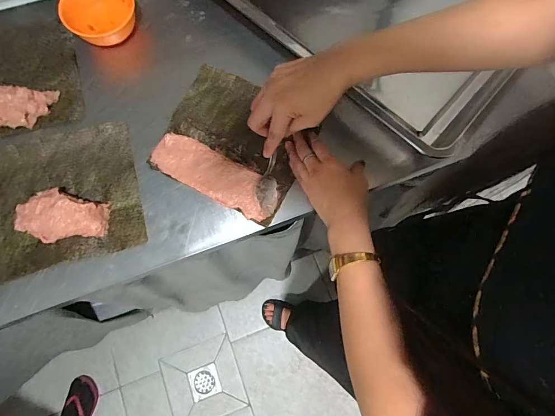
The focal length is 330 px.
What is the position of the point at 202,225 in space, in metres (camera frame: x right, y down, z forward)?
(-0.103, 0.024, 0.453)

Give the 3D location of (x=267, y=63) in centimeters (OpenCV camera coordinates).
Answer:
(-1.5, -22.6, 51.5)

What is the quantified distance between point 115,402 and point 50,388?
0.211 m

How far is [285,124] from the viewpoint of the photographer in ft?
1.192

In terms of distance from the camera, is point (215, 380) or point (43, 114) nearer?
point (43, 114)

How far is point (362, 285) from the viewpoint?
32.2 centimetres

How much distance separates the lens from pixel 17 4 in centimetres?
54.6

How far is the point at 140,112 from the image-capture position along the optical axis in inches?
19.54

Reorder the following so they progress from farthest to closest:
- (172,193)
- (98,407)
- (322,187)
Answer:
(98,407) → (172,193) → (322,187)

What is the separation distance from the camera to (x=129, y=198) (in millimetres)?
457

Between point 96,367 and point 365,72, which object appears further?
point 96,367

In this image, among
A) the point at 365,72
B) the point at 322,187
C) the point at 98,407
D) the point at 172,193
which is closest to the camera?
the point at 365,72

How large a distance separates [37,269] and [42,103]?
24.1 centimetres

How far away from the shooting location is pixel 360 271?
33.4cm

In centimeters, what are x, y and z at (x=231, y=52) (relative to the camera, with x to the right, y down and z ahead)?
(-7.2, -24.7, 52.4)

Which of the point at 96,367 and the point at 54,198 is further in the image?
the point at 96,367

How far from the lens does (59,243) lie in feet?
1.413

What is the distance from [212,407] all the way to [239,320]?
301mm

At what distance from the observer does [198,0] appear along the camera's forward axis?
0.552 m

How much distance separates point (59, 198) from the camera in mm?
421

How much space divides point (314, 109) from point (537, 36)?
8.17 inches

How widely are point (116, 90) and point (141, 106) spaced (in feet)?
0.157

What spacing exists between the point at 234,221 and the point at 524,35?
367mm
